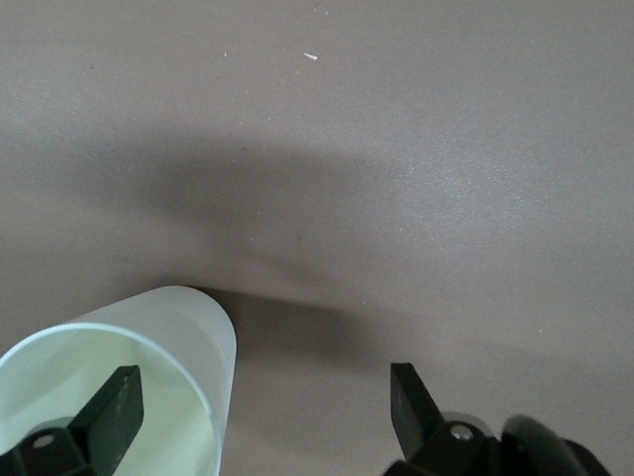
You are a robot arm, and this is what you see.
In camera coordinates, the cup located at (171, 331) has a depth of 0.138 m.
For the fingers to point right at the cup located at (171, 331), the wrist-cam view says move up.
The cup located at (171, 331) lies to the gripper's left.
